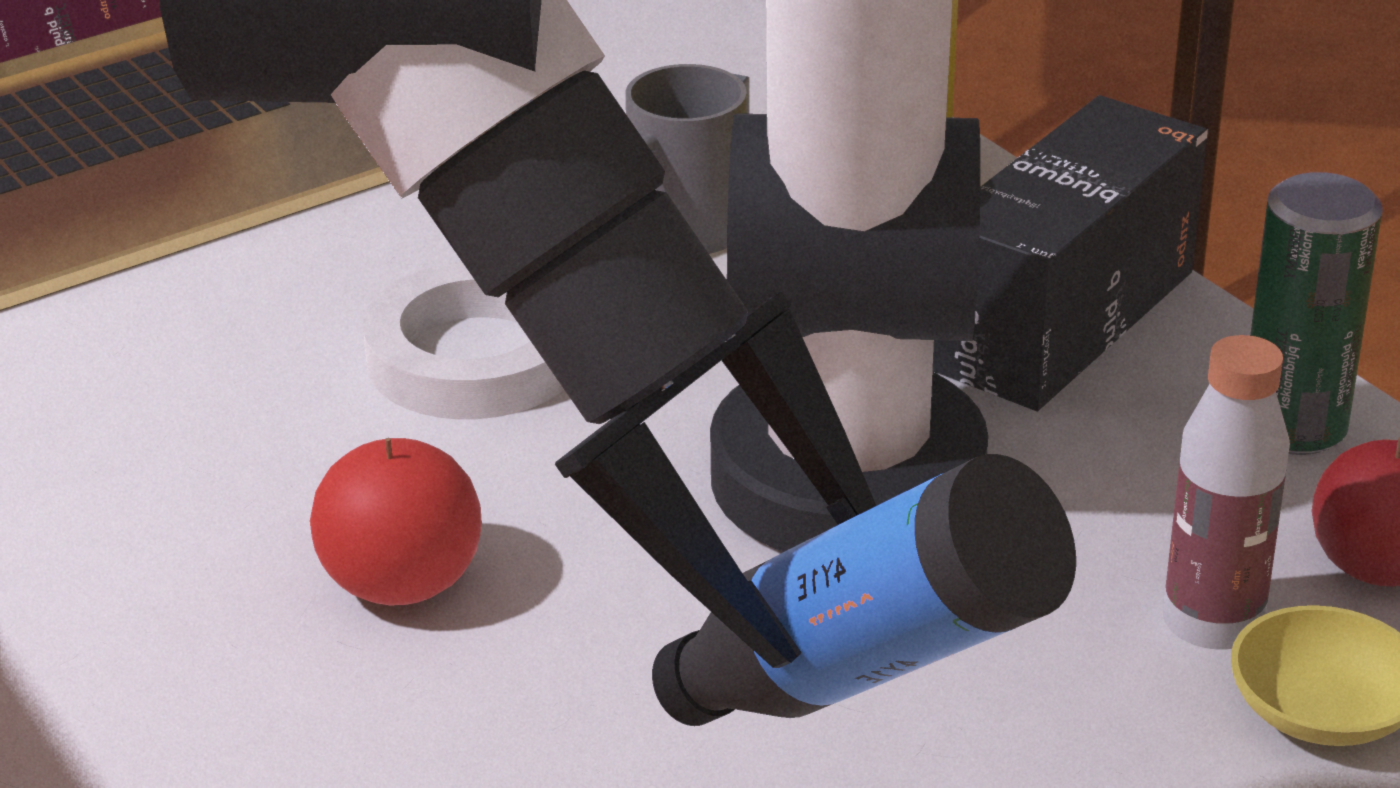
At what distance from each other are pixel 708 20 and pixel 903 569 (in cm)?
96.7

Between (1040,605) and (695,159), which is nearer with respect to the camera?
(1040,605)

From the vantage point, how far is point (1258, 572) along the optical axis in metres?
1.148

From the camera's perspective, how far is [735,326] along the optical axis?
2.641 feet

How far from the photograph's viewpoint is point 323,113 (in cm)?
156.7

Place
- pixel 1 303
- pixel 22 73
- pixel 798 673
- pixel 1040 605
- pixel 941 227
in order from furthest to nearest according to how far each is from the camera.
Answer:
1. pixel 22 73
2. pixel 1 303
3. pixel 941 227
4. pixel 798 673
5. pixel 1040 605

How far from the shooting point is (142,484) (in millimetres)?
1281

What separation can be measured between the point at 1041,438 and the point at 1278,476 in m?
0.197

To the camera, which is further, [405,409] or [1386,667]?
[405,409]

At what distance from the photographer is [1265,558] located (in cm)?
114.6

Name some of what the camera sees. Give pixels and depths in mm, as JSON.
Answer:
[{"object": "bowl", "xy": [1321, 674], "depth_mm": 1147}]

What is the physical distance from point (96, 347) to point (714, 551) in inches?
26.37

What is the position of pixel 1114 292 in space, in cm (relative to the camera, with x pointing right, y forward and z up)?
(21.4, 134.9, 5.2)

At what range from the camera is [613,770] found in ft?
3.636

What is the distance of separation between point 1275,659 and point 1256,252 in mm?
1512

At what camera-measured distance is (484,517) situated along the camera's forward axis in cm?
125.5

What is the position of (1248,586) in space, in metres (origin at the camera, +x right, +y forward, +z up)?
(0.241, 1.150, -0.085)

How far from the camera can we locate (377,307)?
4.482 feet
